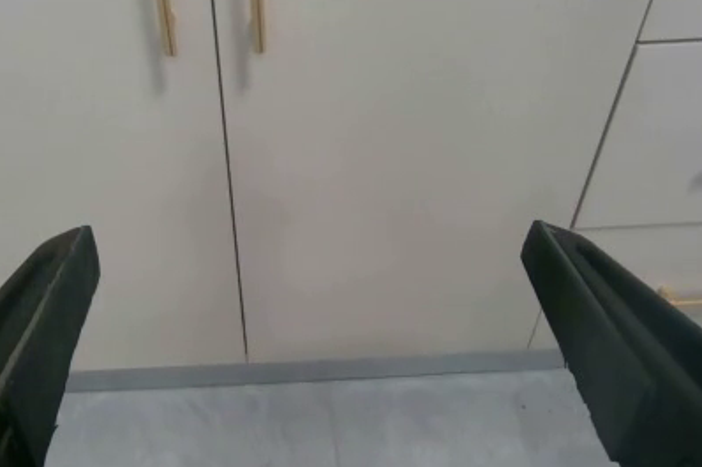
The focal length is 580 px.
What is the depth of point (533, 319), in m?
0.809
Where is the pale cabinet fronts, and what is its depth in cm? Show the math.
Pixel: (417, 122)
Opposite edges: (233, 153), (593, 153)
Size in the image = 593 - 233 = 360 px
Real size ≈ 40.1 cm
Depth = focal length · real size / size in the image = 580 · 40.1 / 360 = 64.6 cm
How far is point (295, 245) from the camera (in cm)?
70.0
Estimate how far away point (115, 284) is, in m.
0.727
